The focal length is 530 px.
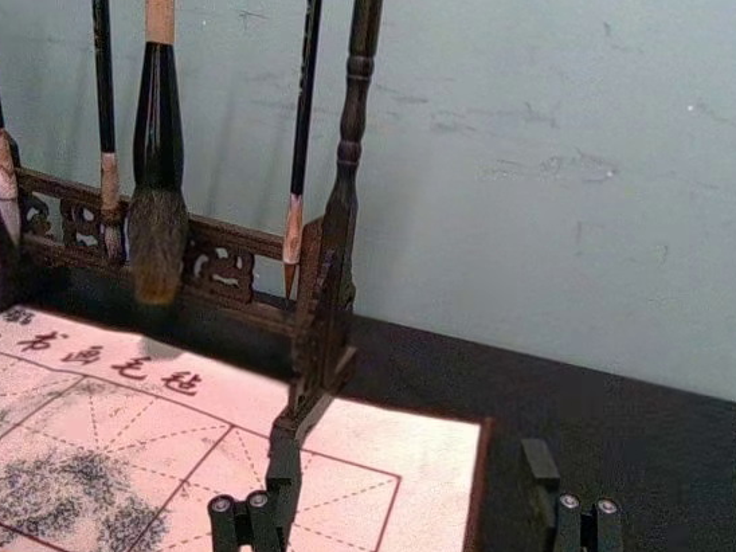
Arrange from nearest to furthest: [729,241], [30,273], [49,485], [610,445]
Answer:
[49,485] → [610,445] → [729,241] → [30,273]

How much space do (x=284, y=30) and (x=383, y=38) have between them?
74 mm

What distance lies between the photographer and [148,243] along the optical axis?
291 mm

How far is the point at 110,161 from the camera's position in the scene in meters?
0.31

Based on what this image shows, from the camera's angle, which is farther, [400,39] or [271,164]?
[271,164]

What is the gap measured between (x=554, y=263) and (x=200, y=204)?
11.47 inches

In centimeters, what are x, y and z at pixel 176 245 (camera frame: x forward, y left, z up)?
(29.9, 10.7, 1.7)

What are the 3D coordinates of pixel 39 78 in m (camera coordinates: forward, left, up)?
(0.452, 0.274, 0.165)

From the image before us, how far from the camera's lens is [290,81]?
39.9cm

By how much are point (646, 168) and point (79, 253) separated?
38.4 cm

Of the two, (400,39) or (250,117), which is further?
(250,117)

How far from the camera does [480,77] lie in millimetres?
365

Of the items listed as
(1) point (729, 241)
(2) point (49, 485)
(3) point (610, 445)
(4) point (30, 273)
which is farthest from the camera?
(4) point (30, 273)

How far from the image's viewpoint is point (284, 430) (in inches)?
11.11

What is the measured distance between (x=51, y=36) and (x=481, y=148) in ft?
1.17

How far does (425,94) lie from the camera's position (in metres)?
0.38

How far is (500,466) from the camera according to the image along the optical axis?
0.30 metres

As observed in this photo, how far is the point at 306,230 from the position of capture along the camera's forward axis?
0.934 feet

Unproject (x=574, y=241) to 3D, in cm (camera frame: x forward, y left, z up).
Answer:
(38.3, -15.1, 2.6)

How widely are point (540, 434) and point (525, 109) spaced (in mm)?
219

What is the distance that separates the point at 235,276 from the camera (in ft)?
1.04

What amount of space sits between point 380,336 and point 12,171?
27.1cm

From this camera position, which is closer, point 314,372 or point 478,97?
point 314,372
